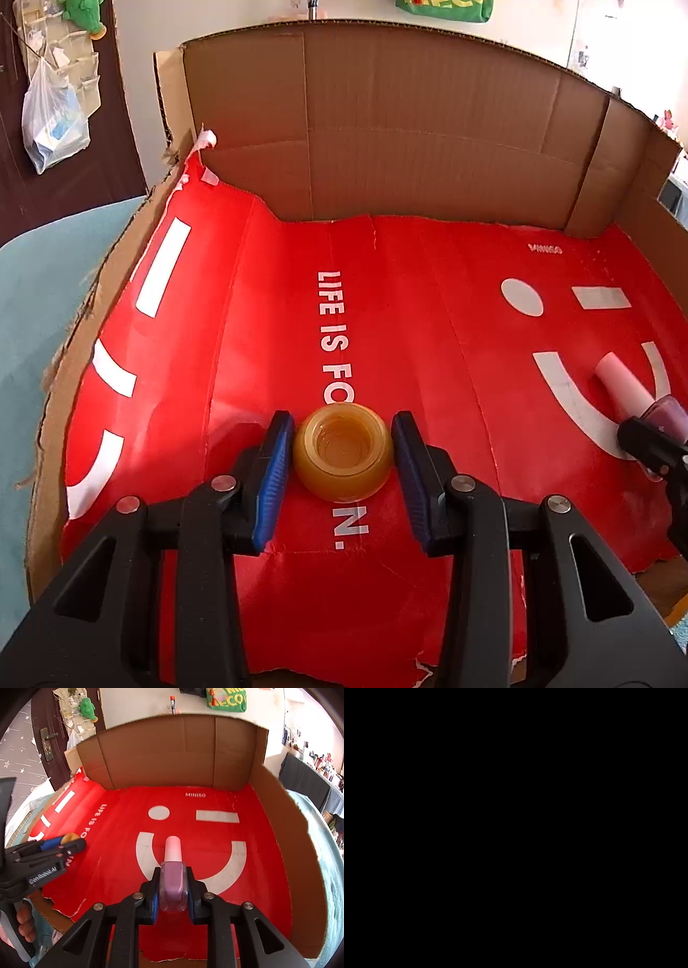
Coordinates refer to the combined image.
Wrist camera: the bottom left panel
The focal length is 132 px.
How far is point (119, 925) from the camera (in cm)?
4.9
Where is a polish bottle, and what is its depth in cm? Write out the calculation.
Position in the image: (172, 882)
Edge pixels: (160, 873), (187, 873)
Size in pixels = 187 - 160 = 27 px
True size ≈ 2.0 cm
Depth = focal length * true size / size in pixels = 132 * 2.0 / 27 = 9.8 cm
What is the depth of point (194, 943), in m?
0.088
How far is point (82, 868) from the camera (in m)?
0.142
